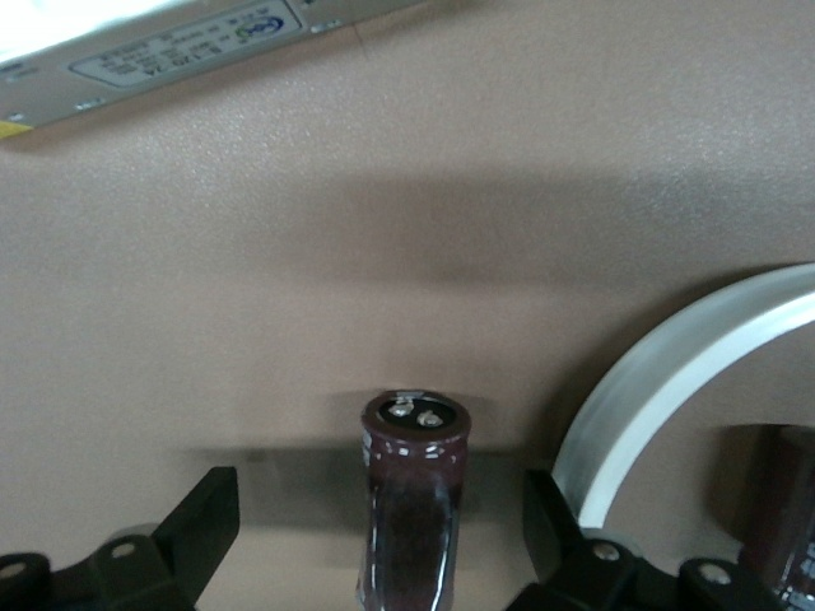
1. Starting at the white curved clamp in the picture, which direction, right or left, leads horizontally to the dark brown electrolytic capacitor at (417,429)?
left
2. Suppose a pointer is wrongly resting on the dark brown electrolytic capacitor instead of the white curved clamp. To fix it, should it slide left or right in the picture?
right
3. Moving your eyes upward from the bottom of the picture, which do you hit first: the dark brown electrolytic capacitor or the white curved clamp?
the dark brown electrolytic capacitor
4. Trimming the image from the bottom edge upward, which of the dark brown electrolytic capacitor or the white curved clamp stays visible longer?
the white curved clamp
